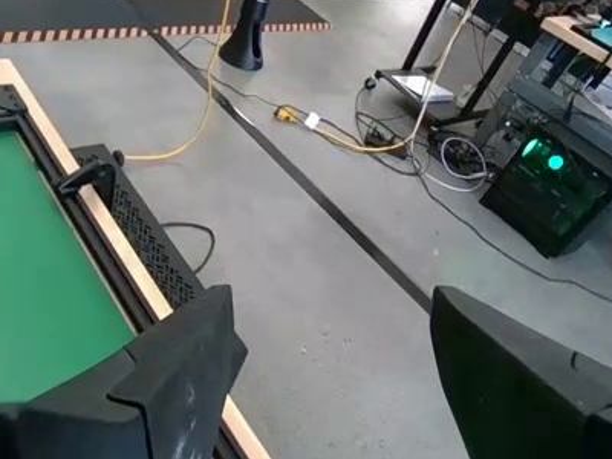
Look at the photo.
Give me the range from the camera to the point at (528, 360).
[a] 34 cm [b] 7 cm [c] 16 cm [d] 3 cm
[b]
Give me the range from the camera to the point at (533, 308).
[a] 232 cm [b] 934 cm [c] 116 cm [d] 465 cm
[a]
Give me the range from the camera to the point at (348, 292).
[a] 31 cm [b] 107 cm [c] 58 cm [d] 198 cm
[d]
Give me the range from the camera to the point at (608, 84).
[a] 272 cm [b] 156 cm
[a]
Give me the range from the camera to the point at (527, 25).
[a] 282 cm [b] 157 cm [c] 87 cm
[a]
